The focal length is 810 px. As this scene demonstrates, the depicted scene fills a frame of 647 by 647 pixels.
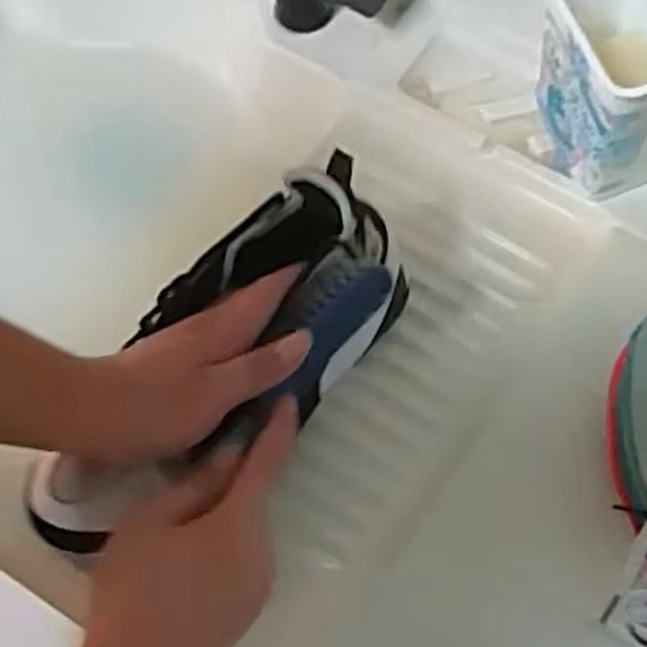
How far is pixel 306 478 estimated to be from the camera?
0.535 metres

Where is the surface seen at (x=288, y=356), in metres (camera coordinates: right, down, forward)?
(-0.018, 0.021, 0.460)

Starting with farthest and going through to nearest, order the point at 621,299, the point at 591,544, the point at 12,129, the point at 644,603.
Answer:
the point at 12,129 → the point at 621,299 → the point at 591,544 → the point at 644,603

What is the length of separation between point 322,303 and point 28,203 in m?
0.526

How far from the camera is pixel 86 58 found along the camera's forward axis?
895 millimetres

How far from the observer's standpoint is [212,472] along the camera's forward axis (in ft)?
1.433

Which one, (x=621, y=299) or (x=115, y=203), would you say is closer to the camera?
(x=621, y=299)

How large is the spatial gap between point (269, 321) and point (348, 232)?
7.1 centimetres

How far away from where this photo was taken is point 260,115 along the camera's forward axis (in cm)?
89.2

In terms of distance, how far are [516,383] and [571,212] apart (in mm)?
146

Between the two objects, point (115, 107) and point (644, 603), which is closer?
point (644, 603)

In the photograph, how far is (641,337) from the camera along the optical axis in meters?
0.524

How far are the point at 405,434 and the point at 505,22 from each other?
1.146ft

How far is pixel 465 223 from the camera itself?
0.642 metres

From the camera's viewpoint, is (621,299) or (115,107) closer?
(621,299)

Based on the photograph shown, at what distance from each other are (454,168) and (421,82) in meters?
0.081

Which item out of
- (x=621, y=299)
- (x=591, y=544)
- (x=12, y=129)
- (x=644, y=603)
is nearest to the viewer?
(x=644, y=603)

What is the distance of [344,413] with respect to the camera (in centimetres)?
55.9

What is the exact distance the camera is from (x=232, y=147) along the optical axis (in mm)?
903

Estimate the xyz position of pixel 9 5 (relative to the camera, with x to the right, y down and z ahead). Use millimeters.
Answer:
(-292, -287, 876)

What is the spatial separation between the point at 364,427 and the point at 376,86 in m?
0.297

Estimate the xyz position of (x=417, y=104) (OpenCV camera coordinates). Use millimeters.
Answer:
(76, -165, 692)

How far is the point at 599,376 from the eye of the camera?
0.561 metres
